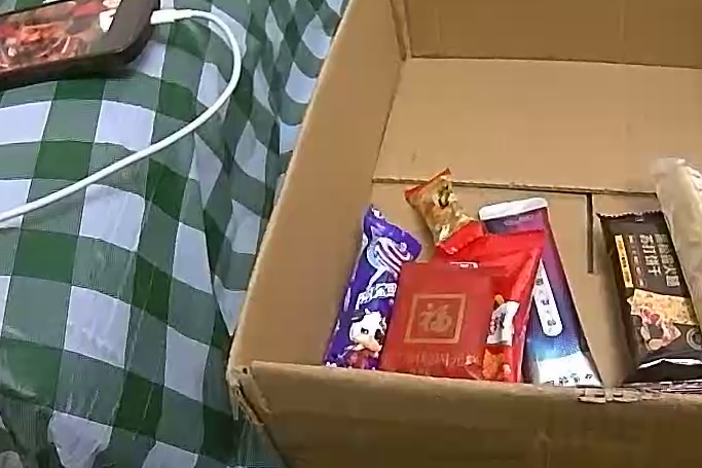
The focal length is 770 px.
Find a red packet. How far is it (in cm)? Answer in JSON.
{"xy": [443, 302], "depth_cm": 37.7}
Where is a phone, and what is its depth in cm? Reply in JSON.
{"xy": [95, 33], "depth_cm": 38.6}
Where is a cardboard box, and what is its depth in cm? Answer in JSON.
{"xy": [528, 66], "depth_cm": 52.3}
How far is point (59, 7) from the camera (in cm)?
41.1
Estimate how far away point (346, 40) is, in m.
0.415
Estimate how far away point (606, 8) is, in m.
0.483
